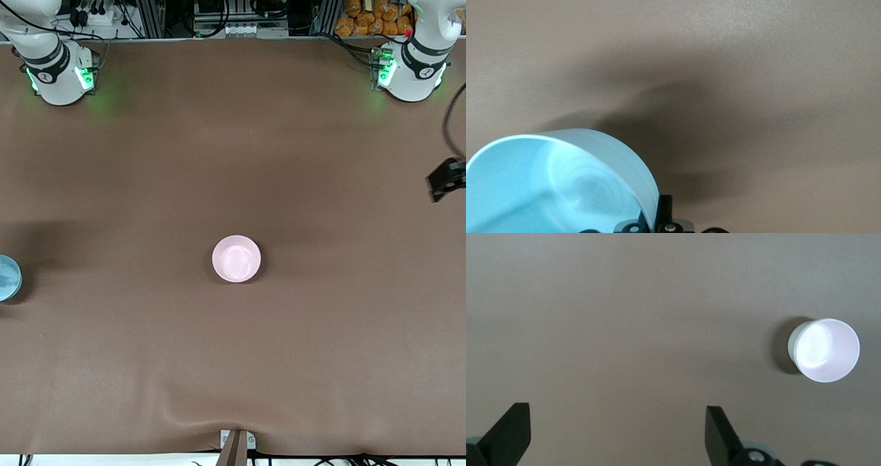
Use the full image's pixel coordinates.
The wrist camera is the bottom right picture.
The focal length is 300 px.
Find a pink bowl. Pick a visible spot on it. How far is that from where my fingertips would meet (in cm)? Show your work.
Where the fingertips would meet: pixel (617, 422), depth ≈ 16.4 cm
Pink bowl: pixel (825, 350), depth ≈ 57.1 cm
Ahead = object depth − fingertip depth = 57.1 − 16.4 = 40.7 cm
Right of the fingertips ≈ 37.3 cm
Down from the fingertips ≈ 1.5 cm
Straight-line distance = √(ahead² + right² + down²) = √(40.7² + 37.3² + 1.5²) = 55.2 cm
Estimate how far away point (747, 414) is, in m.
0.613
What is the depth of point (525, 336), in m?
0.585
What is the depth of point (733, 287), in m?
0.581
